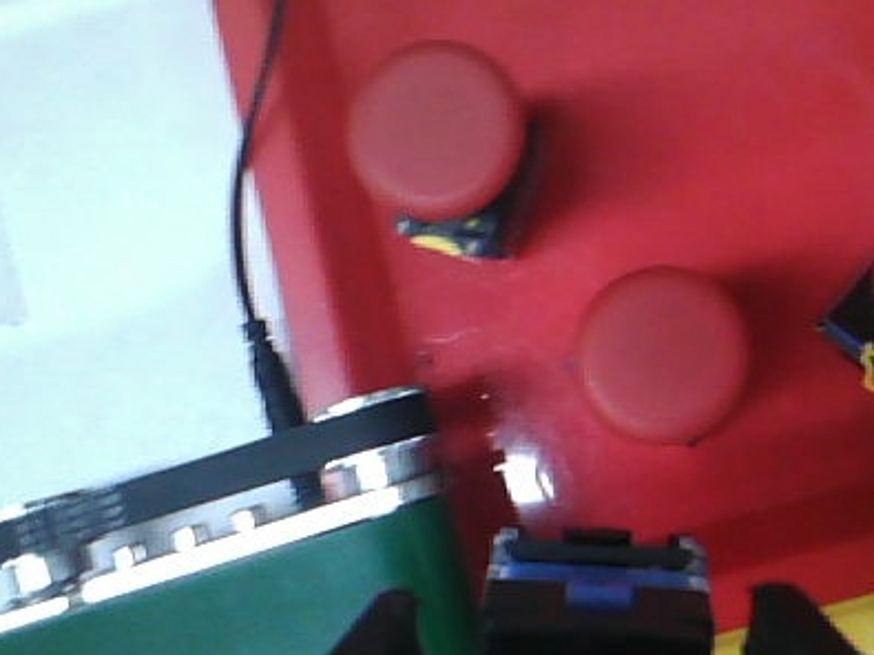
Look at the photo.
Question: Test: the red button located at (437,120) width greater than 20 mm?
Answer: yes

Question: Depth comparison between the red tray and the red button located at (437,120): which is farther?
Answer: red tray

